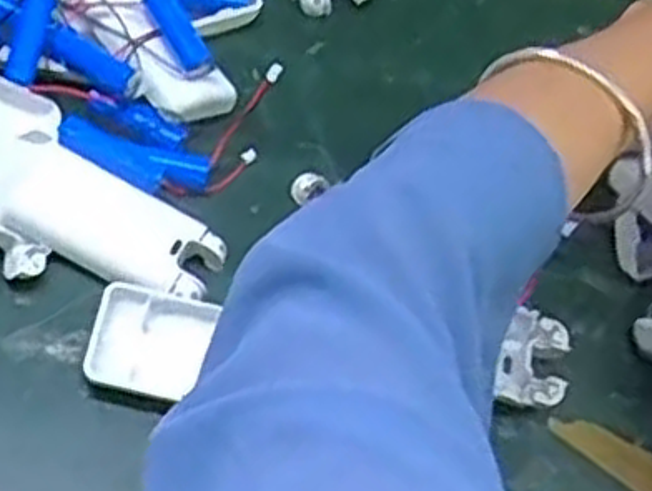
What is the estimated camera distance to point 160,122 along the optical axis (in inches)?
19.06

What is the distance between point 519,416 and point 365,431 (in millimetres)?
252

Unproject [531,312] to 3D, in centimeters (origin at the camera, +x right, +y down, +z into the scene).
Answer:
(8.8, 2.9, 47.2)

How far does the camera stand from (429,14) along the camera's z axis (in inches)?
22.43

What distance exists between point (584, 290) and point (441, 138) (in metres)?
0.215

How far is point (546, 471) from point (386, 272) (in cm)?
22.4

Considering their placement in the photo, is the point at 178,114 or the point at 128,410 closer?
the point at 128,410

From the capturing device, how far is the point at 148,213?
0.454 m

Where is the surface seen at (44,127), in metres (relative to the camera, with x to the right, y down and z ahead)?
(-0.130, -0.054, 0.476)

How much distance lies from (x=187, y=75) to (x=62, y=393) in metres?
0.161

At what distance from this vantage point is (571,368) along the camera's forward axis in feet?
1.546

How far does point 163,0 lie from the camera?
50.1 cm

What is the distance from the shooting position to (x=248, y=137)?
510 mm

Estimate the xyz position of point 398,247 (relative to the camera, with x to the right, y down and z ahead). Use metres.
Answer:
(0.018, 0.000, 0.269)

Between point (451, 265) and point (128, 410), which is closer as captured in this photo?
point (451, 265)

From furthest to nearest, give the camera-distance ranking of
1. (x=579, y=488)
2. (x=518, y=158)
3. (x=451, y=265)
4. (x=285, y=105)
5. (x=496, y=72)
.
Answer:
(x=285, y=105) → (x=579, y=488) → (x=496, y=72) → (x=518, y=158) → (x=451, y=265)

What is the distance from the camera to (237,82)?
0.522 meters

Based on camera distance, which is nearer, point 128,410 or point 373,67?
point 128,410

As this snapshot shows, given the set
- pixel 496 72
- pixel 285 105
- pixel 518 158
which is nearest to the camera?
pixel 518 158

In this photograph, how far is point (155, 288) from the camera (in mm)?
434

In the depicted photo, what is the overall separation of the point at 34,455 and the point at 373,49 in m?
0.273

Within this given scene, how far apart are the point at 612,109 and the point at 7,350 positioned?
249 millimetres

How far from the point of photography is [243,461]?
0.735 feet
